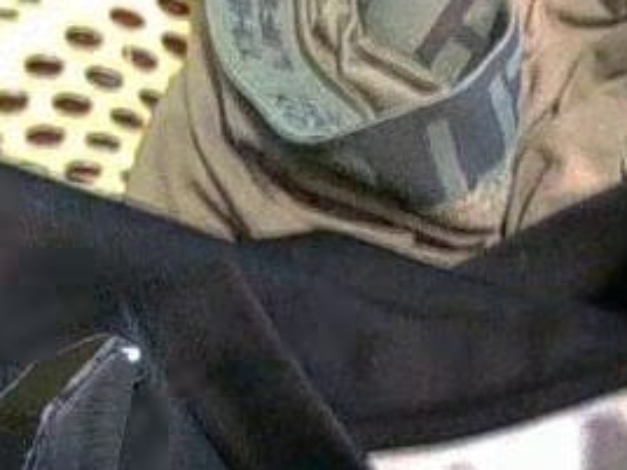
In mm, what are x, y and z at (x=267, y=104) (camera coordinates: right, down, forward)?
(-9, -28, 203)

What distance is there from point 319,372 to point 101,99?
117 millimetres

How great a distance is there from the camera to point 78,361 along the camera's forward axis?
98mm

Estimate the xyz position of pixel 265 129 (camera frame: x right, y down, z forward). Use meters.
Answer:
(-0.010, -0.023, 0.213)

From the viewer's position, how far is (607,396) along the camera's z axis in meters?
0.148

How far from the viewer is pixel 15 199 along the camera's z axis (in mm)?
137

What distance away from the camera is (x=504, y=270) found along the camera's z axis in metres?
0.189

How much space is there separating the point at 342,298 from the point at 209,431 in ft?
0.118

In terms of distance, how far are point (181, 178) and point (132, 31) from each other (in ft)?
0.144

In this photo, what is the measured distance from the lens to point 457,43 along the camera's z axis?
0.213 m

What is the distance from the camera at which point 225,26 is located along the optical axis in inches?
8.57

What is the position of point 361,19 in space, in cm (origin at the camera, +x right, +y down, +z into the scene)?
(1.2, -5.2, 23.3)

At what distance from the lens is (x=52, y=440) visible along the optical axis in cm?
8.5

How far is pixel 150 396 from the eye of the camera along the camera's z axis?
5.28 inches

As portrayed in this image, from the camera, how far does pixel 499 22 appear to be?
0.202 m

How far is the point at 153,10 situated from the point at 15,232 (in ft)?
0.401

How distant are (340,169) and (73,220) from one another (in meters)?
0.077
